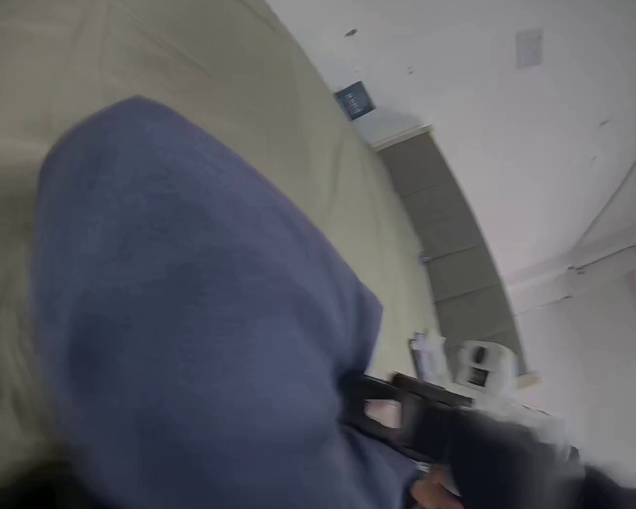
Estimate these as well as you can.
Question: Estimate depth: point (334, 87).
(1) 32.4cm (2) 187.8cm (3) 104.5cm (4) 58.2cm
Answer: (3)

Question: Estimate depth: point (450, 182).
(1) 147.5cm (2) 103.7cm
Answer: (2)

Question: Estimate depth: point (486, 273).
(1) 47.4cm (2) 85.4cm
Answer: (2)

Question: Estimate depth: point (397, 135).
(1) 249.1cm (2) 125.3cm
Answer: (2)

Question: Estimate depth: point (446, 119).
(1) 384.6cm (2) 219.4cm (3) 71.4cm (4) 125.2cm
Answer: (4)

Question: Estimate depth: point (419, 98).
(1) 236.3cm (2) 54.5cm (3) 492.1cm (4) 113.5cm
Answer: (4)

